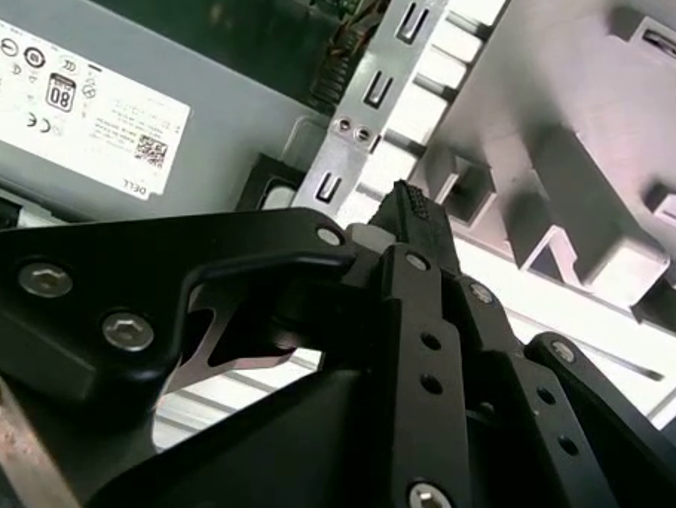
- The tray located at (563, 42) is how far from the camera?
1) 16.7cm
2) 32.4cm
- 2) 32.4cm
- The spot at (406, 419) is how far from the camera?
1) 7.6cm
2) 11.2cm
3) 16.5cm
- 1) 7.6cm
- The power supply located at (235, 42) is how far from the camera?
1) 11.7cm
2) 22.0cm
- 2) 22.0cm
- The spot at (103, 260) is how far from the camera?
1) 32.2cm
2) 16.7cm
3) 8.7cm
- 3) 8.7cm
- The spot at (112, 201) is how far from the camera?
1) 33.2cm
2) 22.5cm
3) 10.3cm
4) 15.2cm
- 2) 22.5cm
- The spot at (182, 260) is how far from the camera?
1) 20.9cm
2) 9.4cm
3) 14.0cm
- 2) 9.4cm
